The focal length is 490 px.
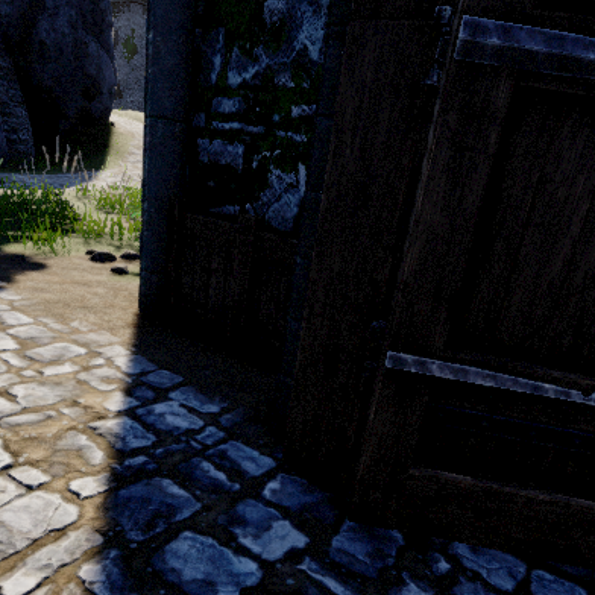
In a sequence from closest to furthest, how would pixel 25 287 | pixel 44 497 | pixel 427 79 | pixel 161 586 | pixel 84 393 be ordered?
pixel 161 586
pixel 427 79
pixel 44 497
pixel 84 393
pixel 25 287

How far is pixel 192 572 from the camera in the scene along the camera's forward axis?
1841 mm

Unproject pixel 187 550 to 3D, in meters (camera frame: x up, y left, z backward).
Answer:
(-1.08, 0.47, -1.96)

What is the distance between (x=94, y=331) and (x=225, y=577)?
2.95 m

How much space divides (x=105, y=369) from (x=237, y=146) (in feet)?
6.81

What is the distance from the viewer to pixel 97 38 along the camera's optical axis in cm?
2341

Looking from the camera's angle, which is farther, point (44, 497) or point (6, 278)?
point (6, 278)

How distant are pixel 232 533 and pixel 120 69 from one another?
206 feet

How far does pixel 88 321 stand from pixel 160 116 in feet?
6.22

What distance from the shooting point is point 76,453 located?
2.53 m

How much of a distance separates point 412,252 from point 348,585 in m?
1.38

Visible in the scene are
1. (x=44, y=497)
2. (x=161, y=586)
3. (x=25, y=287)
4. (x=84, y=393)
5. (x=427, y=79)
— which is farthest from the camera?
(x=25, y=287)

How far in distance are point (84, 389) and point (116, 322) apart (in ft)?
4.65

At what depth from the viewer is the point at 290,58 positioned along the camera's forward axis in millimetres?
3806

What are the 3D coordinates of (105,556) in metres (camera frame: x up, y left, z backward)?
(-1.05, 0.78, -1.87)

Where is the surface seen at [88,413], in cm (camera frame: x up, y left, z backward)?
(-72, 126, -294)

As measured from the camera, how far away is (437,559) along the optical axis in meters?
2.08

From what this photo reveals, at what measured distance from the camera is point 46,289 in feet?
17.3

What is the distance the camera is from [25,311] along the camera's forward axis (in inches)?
177

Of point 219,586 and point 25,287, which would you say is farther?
point 25,287

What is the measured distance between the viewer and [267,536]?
6.87 feet

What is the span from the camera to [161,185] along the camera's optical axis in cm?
460

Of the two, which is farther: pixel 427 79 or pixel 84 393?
pixel 84 393
